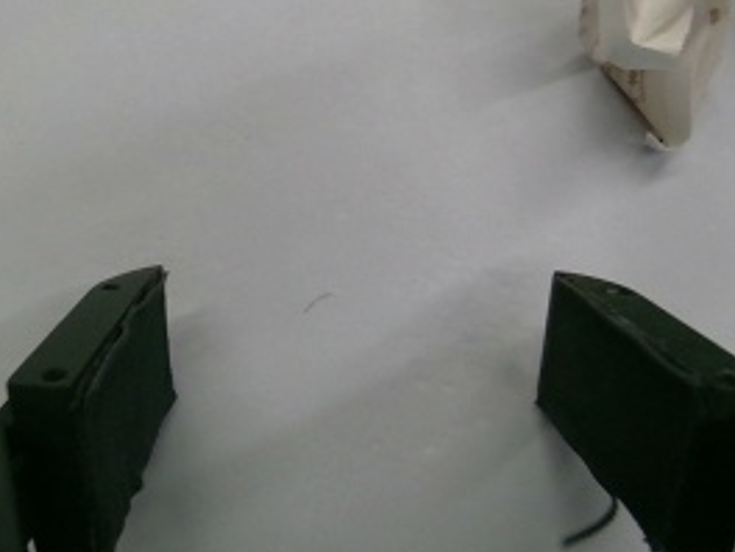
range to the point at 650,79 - 12.5 cm.
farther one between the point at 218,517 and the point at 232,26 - The point at 232,26.
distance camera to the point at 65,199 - 11.5 cm.
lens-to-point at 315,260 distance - 11.6 cm.
